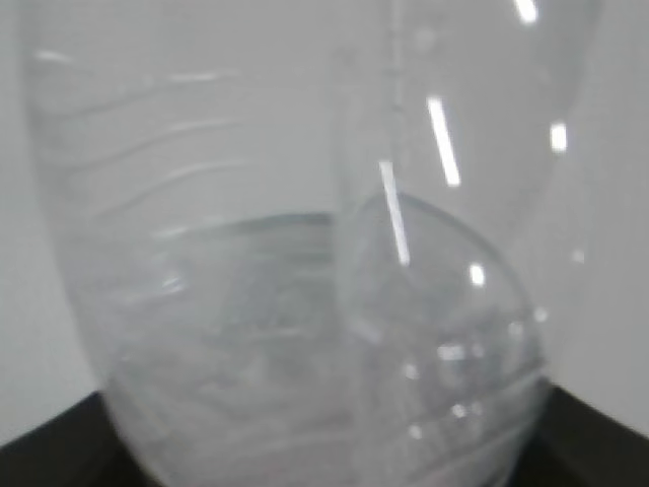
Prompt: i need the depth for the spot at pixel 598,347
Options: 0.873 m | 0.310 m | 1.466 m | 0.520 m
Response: 0.310 m

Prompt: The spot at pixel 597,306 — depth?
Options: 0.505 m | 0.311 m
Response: 0.311 m

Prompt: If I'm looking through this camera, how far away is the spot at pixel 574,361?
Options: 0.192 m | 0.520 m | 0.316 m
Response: 0.316 m

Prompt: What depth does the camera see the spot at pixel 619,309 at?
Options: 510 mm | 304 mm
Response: 304 mm

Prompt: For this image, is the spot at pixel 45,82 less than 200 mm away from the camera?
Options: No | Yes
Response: No

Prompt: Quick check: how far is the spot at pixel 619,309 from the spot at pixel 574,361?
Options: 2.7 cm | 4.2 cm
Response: 4.2 cm

